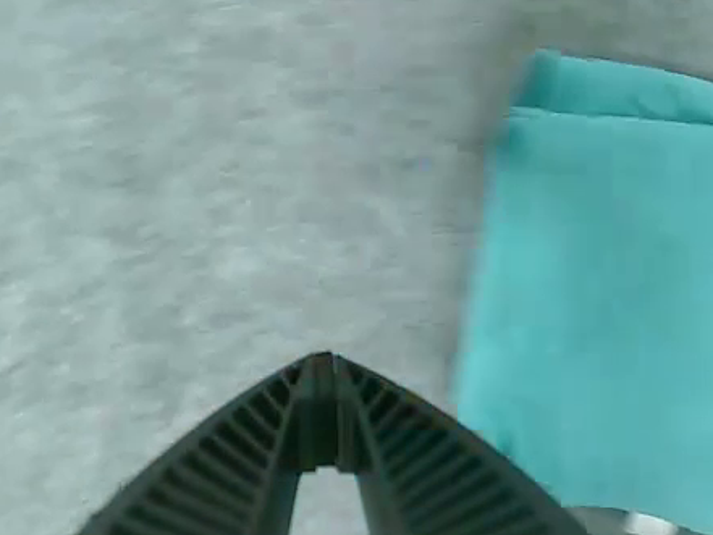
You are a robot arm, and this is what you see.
Tell me the distance between the camera and pixel (264, 197). [cm]
Answer:
Approximately 26.9cm
From where this photo was taken, how far away is pixel (472, 204) in cm?
Answer:
Approximately 26.4cm
I'd like the distance from the camera to pixel (265, 206). [cm]
Answer:
Approximately 26.9cm
Estimate the camera's range to pixel (25, 294). [cm]
Answer:
Approximately 27.4cm
depth of pixel (348, 340)
[cm]
Answer:
Approximately 26.7cm
So how far away from us is pixel (31, 359) in this picture in cm?
Answer:
Approximately 27.4cm
